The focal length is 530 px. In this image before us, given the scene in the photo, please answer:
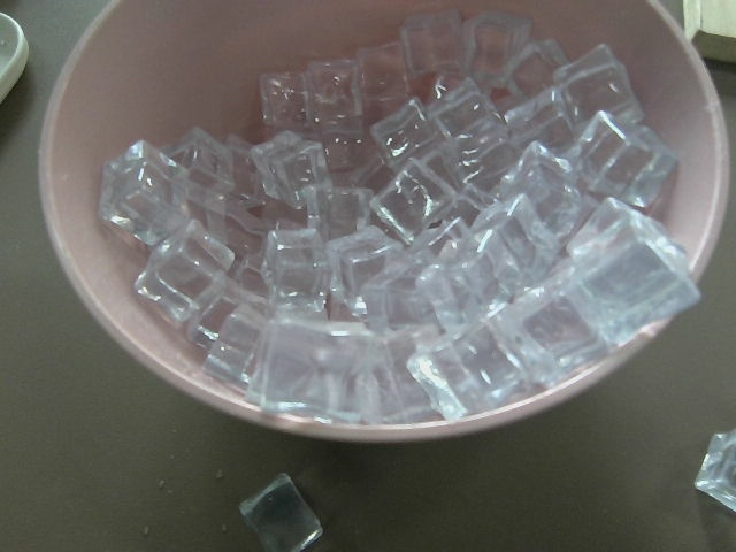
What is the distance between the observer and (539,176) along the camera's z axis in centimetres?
18.3

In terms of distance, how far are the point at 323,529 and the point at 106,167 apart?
5.94 inches

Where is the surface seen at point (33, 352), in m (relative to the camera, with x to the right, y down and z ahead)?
(-0.145, 0.032, 0.231)

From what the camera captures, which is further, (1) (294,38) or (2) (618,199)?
(1) (294,38)

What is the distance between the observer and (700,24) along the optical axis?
11.09 inches

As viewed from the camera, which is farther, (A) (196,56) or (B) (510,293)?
(A) (196,56)

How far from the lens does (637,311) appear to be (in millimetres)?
134

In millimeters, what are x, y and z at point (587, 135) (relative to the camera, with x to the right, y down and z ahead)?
(76, -50, 185)

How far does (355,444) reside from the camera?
0.213 meters

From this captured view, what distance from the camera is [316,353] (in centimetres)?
15.0

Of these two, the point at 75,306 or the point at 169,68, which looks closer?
the point at 169,68

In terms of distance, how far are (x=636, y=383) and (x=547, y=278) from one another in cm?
9.7

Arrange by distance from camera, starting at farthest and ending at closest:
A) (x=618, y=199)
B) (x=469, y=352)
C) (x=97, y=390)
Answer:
(x=97, y=390)
(x=618, y=199)
(x=469, y=352)

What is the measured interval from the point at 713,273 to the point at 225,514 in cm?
23.3

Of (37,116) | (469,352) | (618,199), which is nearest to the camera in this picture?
(469,352)

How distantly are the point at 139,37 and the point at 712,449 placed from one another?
26.7 cm

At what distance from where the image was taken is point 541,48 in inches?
8.21

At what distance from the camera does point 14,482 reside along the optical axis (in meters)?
0.209

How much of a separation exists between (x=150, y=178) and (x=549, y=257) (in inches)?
5.30

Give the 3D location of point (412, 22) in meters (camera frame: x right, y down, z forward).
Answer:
(0.019, -0.111, 0.232)

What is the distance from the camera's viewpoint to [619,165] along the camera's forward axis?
175 millimetres

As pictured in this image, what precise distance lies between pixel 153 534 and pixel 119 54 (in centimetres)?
17.5

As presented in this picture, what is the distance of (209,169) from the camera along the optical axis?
20.6 cm
